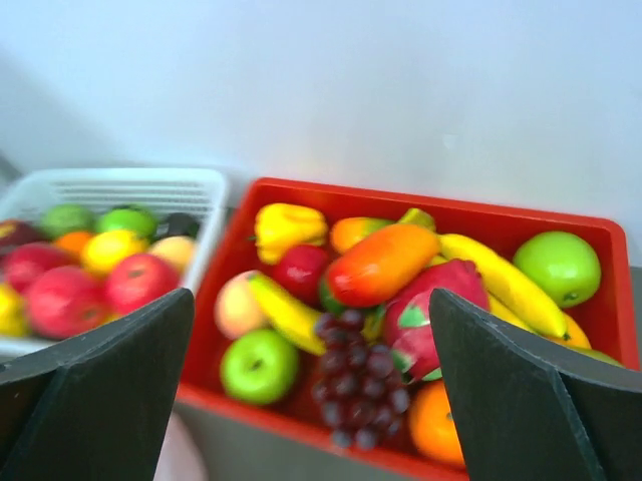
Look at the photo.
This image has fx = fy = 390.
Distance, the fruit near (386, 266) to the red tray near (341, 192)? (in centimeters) Approx. 17.2 cm
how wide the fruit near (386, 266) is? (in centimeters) Approx. 5.7 cm
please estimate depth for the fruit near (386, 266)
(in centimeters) Approx. 34.2 cm
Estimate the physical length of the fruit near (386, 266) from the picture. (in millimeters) Approx. 110 mm
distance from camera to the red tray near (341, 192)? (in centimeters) Approx. 49.0 cm
